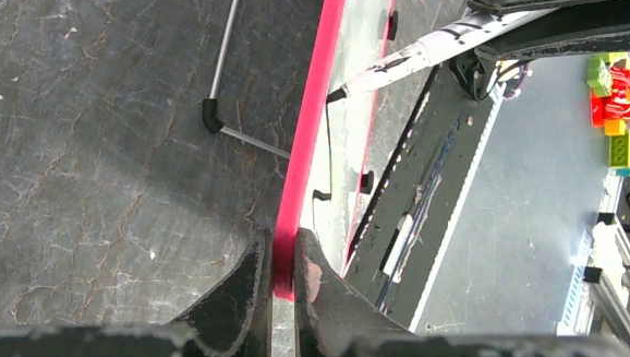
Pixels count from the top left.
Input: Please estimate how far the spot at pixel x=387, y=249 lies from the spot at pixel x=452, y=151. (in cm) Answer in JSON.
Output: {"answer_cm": 15.7}
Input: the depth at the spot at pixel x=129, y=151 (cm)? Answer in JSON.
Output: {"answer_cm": 30.4}
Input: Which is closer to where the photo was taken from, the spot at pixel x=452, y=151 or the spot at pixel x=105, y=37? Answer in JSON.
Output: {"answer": "spot at pixel x=105, y=37"}
